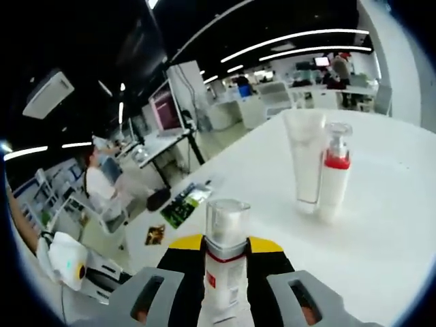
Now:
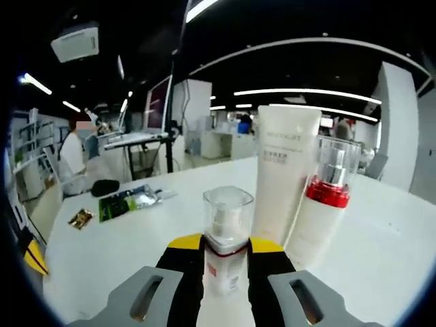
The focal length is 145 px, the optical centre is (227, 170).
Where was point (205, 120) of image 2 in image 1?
[205, 97]
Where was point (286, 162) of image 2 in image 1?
[308, 146]
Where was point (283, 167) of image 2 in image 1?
[306, 149]
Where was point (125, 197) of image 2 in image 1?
[182, 199]
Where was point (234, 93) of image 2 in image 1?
[221, 61]
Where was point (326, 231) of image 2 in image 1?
[341, 183]
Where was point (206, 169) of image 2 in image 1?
[234, 147]
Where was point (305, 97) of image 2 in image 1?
[292, 42]
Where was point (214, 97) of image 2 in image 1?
[203, 71]
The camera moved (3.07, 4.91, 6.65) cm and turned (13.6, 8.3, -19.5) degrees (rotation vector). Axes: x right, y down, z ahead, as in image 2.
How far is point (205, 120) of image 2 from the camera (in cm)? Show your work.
Same point in image 1: (205, 97)
Lens distortion: too large to triangulate
Depth ≈ 359.6 cm
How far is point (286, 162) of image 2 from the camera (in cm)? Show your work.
Same point in image 1: (308, 146)
Lens distortion: too large to triangulate
Depth ≈ 11.5 cm
